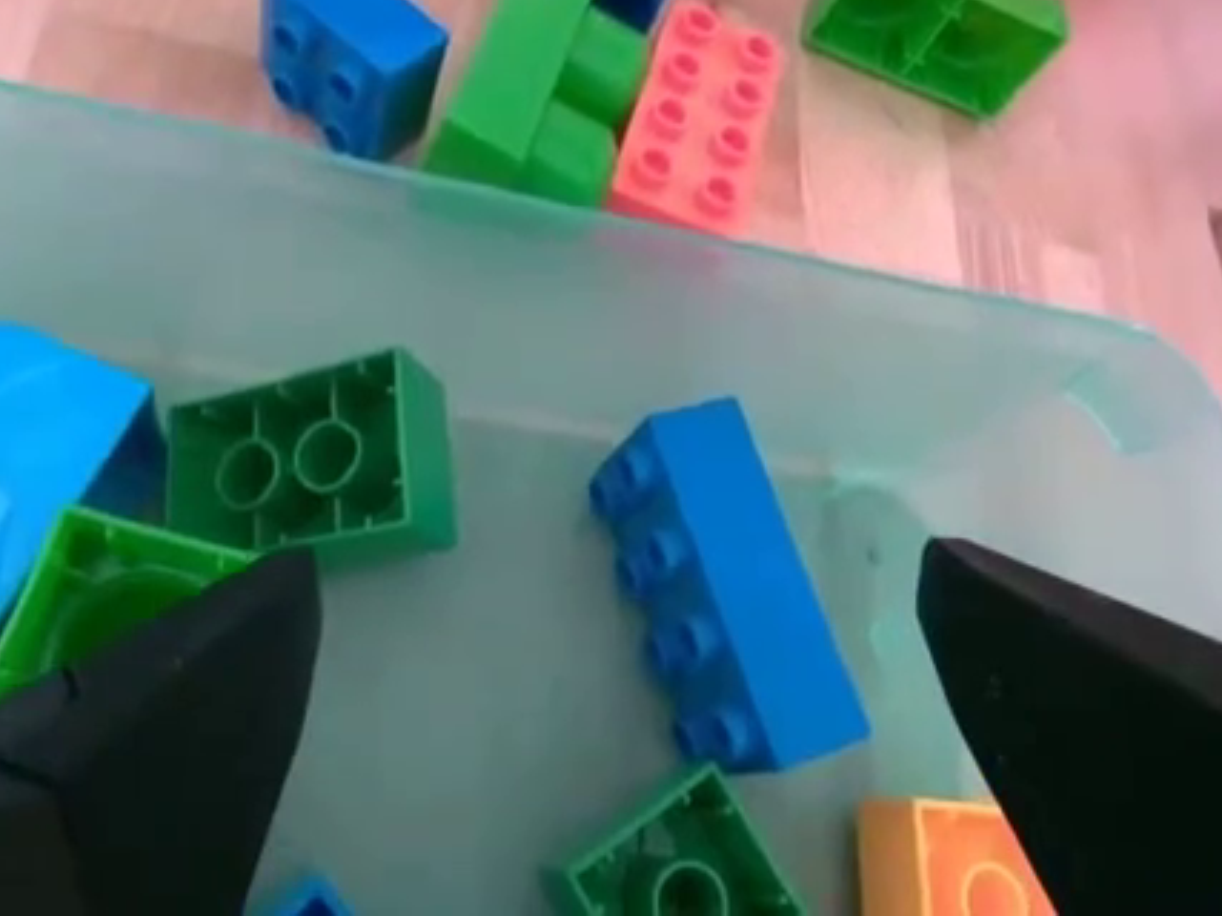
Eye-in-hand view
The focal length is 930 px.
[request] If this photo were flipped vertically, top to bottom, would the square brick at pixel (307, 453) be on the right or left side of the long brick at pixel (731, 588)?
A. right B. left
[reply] B.
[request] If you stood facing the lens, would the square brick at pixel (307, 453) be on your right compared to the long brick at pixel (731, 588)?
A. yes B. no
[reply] A.
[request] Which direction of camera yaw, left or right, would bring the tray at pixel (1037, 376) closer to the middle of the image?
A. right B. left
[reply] A.
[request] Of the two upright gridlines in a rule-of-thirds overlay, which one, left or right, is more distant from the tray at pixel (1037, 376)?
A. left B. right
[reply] A.
